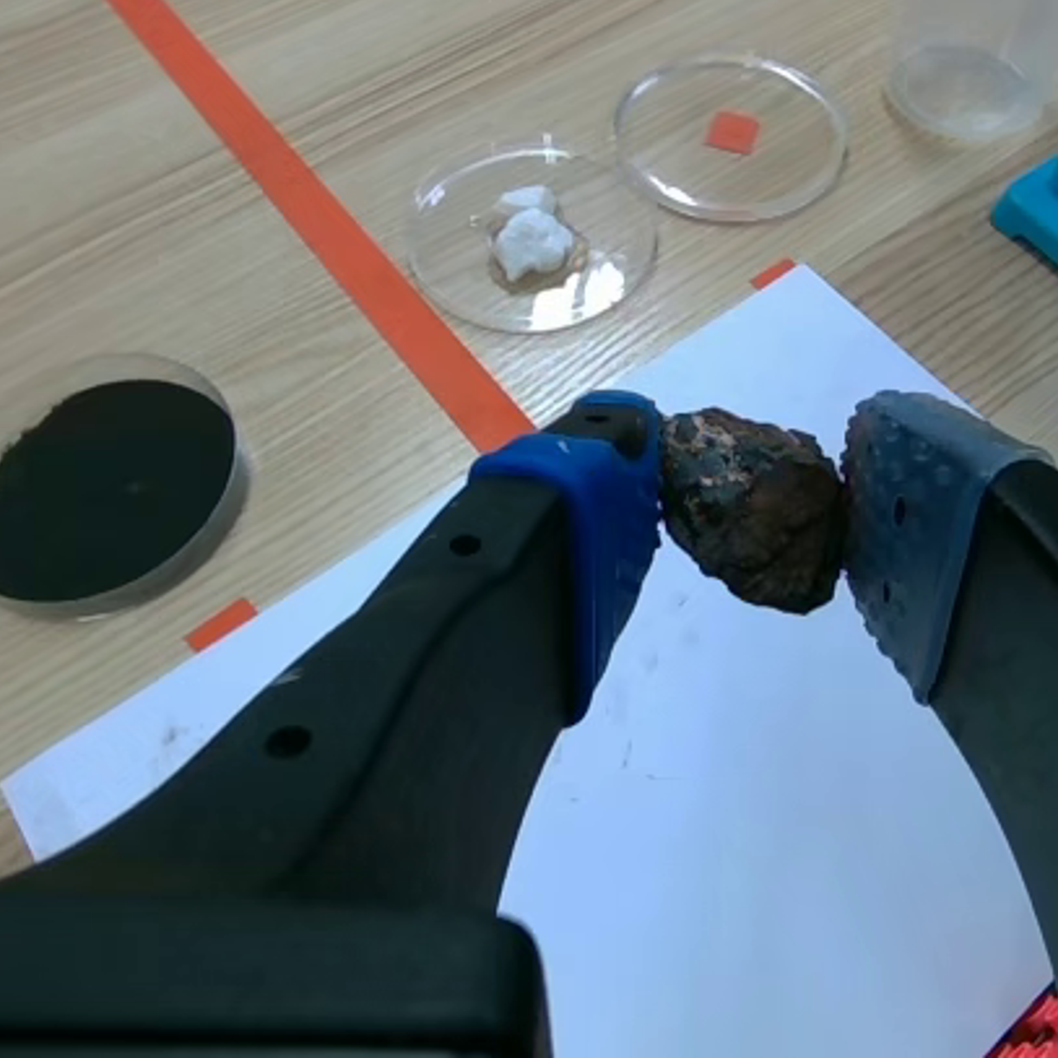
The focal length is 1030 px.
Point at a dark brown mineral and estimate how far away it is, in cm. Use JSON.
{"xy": [742, 492], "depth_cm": 13.9}
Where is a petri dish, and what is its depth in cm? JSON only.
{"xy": [100, 487], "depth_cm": 31.9}
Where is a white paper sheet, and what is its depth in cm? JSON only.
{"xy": [814, 853], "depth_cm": 26.8}
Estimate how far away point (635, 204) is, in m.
0.39
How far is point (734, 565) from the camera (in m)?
0.14
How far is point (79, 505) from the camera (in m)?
0.32
